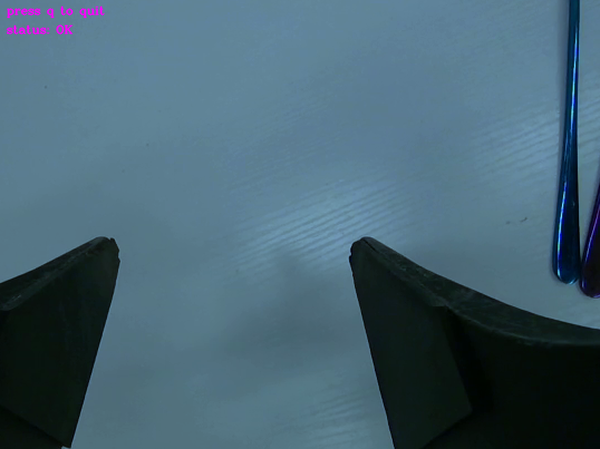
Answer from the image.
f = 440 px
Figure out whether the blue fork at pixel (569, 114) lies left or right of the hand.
right
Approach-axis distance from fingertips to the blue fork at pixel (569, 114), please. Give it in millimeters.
84
